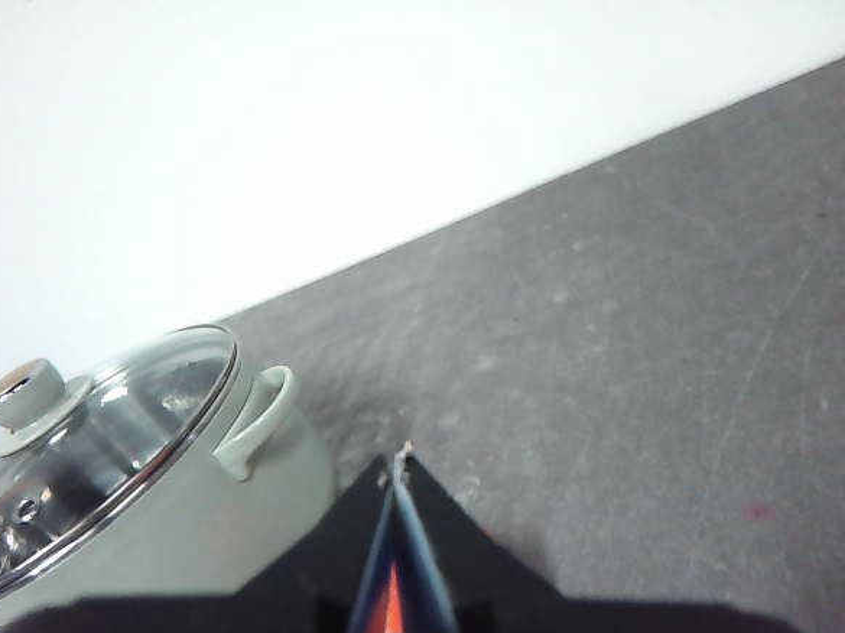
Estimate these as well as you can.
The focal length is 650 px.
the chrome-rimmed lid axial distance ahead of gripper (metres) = 0.282
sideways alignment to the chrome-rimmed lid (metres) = 0.257 left
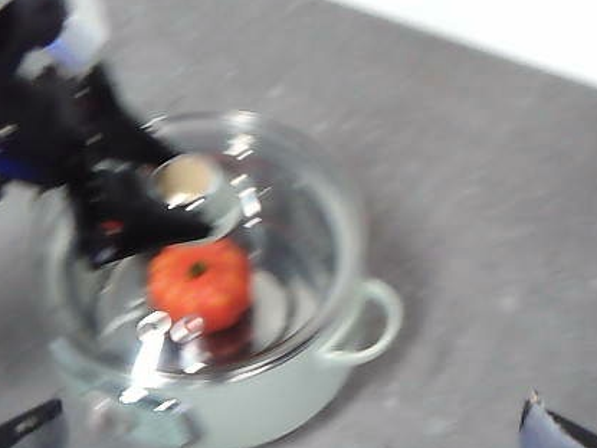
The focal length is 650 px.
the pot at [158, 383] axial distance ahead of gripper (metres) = 0.247
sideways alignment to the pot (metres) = 0.086 left
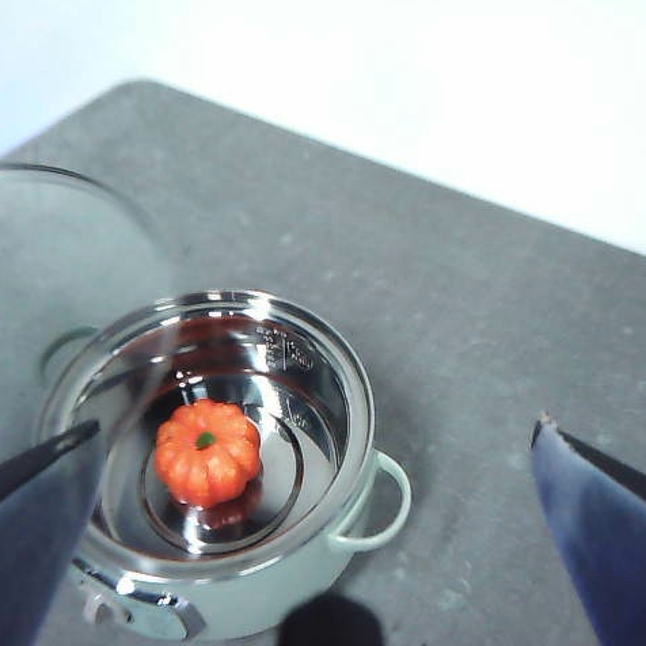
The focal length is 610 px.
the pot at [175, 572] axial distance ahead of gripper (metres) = 0.172
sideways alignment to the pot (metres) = 0.086 left
